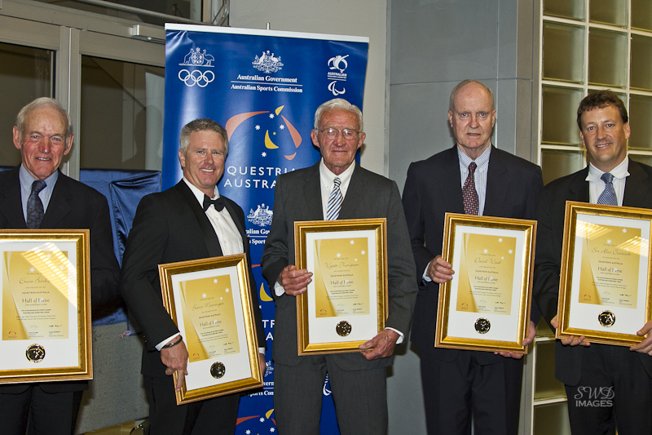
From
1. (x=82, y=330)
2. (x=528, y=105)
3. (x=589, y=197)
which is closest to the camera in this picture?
(x=82, y=330)

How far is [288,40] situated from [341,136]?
1.51 m

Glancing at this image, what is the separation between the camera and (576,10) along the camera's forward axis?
4.37 metres

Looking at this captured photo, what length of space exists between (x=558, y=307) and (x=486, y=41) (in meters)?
2.57

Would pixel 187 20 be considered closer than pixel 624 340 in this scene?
No

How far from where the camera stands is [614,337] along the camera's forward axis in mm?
2492

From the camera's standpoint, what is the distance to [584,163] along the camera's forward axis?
14.5ft

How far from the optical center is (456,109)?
291cm

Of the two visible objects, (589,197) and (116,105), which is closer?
(589,197)

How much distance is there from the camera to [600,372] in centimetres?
262

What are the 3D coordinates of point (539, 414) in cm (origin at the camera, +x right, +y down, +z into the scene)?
(178, 164, 423)

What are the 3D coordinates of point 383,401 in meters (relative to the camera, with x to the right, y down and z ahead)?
(0.31, 0.98, 2.72)

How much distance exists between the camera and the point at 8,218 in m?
2.36

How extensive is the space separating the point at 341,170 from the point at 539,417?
2902mm

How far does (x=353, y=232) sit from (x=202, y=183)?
0.85m

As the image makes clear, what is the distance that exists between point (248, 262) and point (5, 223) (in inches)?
46.5

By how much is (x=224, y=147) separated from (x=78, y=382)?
1.38 meters

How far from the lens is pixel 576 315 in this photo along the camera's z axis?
254cm

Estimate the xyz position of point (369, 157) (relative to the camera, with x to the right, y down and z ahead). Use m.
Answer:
(0.41, -0.57, 4.82)

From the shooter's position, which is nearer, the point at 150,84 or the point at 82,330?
the point at 82,330

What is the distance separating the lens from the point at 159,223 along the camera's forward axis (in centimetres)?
248

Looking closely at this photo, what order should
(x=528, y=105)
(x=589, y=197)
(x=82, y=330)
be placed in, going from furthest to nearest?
1. (x=528, y=105)
2. (x=589, y=197)
3. (x=82, y=330)

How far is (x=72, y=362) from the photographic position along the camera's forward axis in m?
2.25
